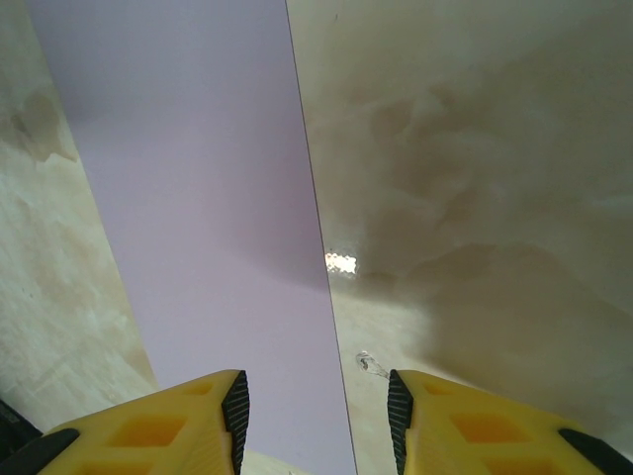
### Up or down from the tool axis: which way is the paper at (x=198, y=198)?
up

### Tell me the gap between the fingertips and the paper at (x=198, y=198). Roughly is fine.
0.07 m

